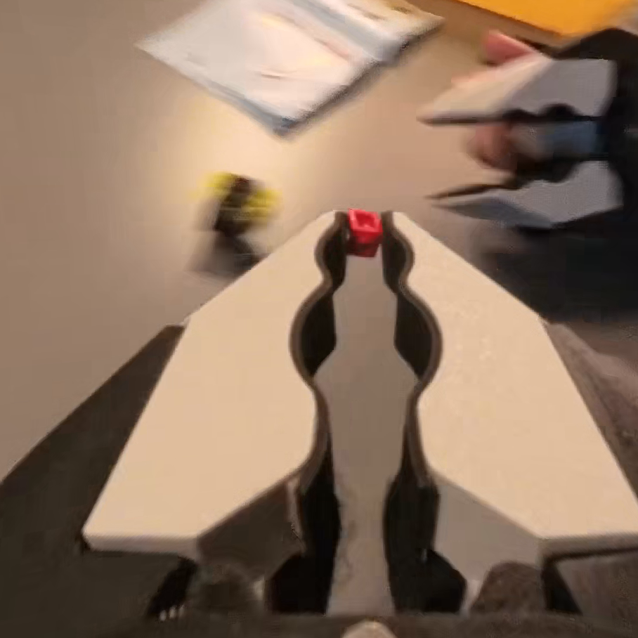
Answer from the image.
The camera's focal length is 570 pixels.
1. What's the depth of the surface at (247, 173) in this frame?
Somewhere near 31.9 cm.
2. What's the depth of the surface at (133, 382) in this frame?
Somewhere near 8.8 cm.
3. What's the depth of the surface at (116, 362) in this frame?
Somewhere near 23.8 cm.
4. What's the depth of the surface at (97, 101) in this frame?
Somewhere near 31.8 cm.
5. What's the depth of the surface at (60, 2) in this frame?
Somewhere near 35.7 cm.
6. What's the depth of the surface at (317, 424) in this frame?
Somewhere near 8.0 cm.
